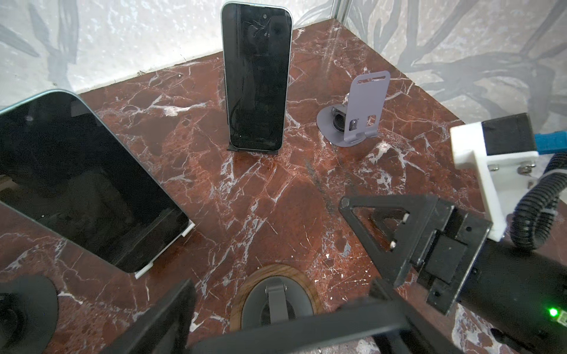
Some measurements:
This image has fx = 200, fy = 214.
> Taking the lilac stand at 365,104 as the fixed target, in which direction, right or left, must the round wood-rimmed stand at 260,301 travel within the frame?
a. left
b. right
b. right
> What vertical direction in the picture is the round wood-rimmed stand at 260,301 from the lilac stand at 365,104, up or down?
a. up
b. down
b. down
> Suppose the gripper extends 0.05 metres forward. Do the fingertips end up beyond the point level with the round wood-rimmed stand at 260,301?
a. Yes
b. No
b. No
